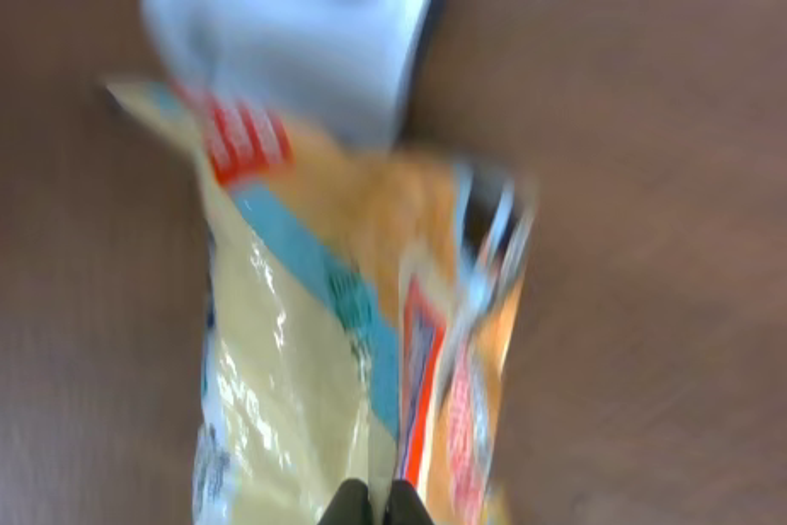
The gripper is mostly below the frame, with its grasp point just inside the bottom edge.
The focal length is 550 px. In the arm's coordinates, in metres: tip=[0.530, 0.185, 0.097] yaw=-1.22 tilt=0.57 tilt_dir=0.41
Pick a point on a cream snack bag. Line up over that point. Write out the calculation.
Cream snack bag: at (368, 241)
Going straight down, the gripper lands at: (385, 444)
Offset right in the image ≈ -0.005 m
Offset up in the image ≈ 0.070 m
Image right, in the arm's axes = (cos(yaw), sin(yaw)) = (cos(-1.22), sin(-1.22)) = (0.344, -0.939)
Image up, in the arm's axes = (-sin(yaw), cos(yaw)) = (0.939, 0.344)
Move = offset right × image right + offset up × image up = -0.005 × (0.344, -0.939) + 0.070 × (0.939, 0.344) = (0.064, 0.029) m
Goal = tip + move = (0.530, 0.185) + (0.064, 0.029) = (0.594, 0.214) m
Length of the move = √(0.064² + 0.029²) = 0.070 m
Lined up already (within 0.02 m)? 0.070 ≥ 0.02, so no
